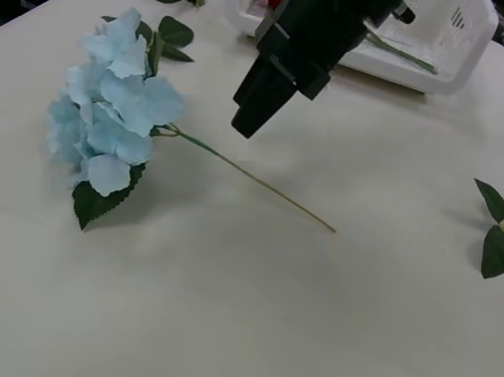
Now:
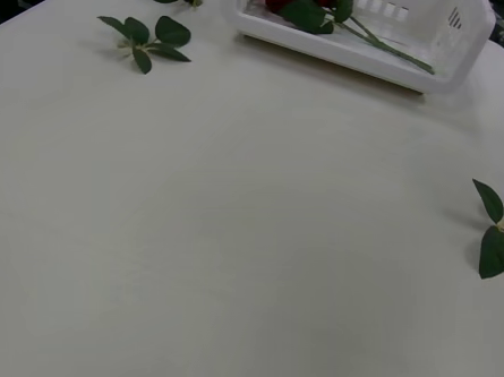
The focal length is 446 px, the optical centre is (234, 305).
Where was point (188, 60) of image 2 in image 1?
[191, 60]
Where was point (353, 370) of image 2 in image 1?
[355, 370]
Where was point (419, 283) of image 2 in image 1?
[421, 283]
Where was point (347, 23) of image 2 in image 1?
hidden
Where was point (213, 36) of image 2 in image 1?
[216, 36]
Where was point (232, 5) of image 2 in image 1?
[235, 5]
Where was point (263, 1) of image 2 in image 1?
[266, 2]
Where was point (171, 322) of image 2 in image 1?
[173, 321]
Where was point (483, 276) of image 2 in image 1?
[485, 277]
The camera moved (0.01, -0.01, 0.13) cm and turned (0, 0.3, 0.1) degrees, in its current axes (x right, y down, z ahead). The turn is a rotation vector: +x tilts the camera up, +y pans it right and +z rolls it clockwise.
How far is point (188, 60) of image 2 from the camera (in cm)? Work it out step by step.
Match in image 1: (191, 60)
Lens distortion: small
Corrected for the turn = (191, 60) rotated by (0, -0.3, -0.1) degrees = (188, 60)
Shift in x = 188 - 188 = 0 px, too small to triangulate
Depth ≈ 59.3 cm
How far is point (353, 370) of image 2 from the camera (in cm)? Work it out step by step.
Match in image 1: (355, 370)
Lens distortion: small
Corrected for the turn = (355, 370) rotated by (0, -0.3, -0.1) degrees = (353, 370)
Shift in x = 353 - 353 = 0 px, too small to triangulate
Depth ≈ 35.6 cm
